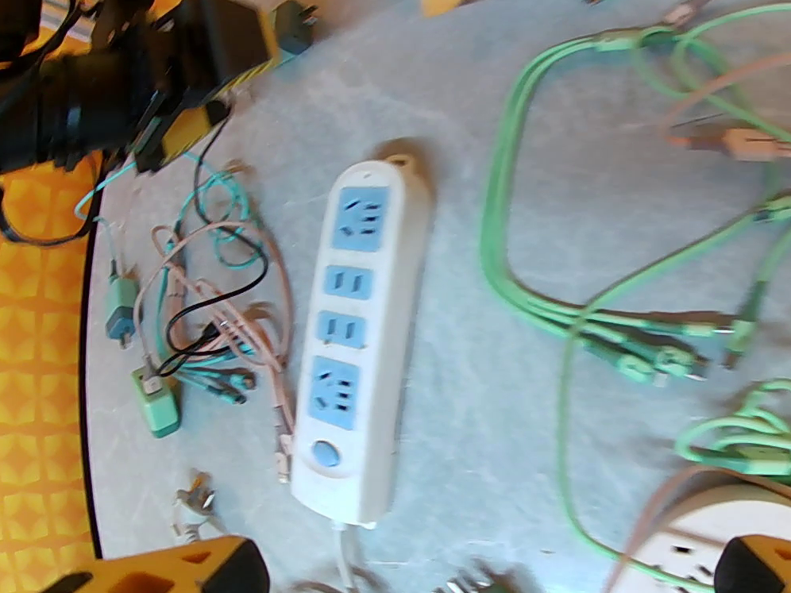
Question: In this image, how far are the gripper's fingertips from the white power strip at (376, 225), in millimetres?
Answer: 203

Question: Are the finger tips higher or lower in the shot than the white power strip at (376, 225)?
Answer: lower

